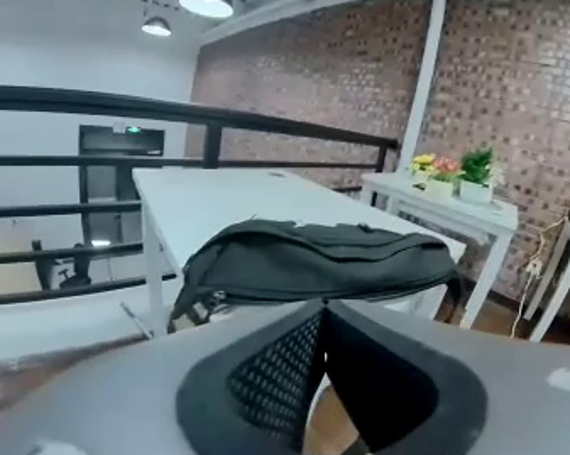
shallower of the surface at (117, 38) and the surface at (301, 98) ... The surface at (301, 98).
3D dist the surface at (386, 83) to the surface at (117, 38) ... 5.52 m.
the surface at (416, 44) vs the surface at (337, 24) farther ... The surface at (337, 24).
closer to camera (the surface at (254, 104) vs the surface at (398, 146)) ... The surface at (398, 146).
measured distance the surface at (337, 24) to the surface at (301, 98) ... 0.97 m.
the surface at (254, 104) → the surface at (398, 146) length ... 2.52 m.
